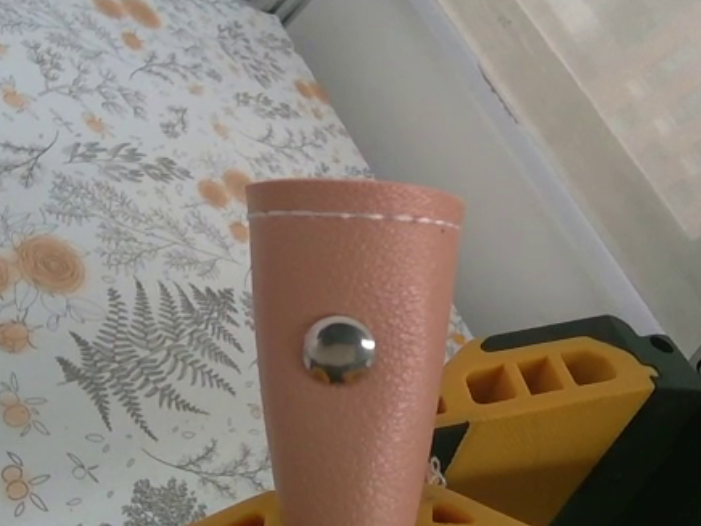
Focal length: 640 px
depth to the spot at pixel (460, 108): 0.82 m
Distance (the spot at pixel (460, 108), the spot at pixel (15, 491)): 0.68 m
the spot at pixel (492, 45) depth estimate: 0.80 m
the spot at pixel (158, 501) camera distance: 0.33 m
measured depth of the spot at pixel (462, 499): 0.08 m
